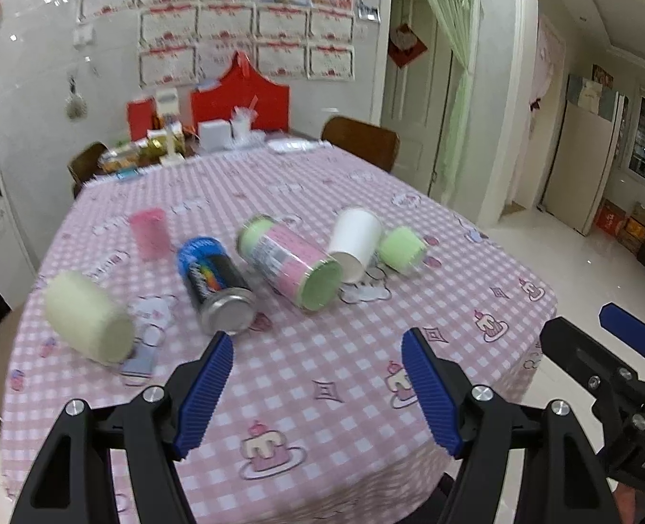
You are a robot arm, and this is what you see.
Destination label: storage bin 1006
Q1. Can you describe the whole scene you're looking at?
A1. I'm looking at a table covered with a pink and white cloth, with several cups and cans lying on it. Behind it are chairs, some red items and a wall with rows of certificates. To the right, a doorway and a tall pale fridge are visible beyond a shiny tiled floor.

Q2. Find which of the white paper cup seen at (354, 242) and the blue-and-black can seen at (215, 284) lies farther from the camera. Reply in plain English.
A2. Seen from the camera, of the white paper cup seen at (354, 242) and the blue-and-black can seen at (215, 284) the further one is the white paper cup.

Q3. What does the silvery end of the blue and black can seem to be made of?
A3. Metal

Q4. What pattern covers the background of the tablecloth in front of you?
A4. Checked

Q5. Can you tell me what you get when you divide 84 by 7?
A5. It's 12.

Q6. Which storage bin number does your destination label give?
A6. The label gives storage bin number 1006.

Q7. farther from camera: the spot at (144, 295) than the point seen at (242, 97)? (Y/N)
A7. N.

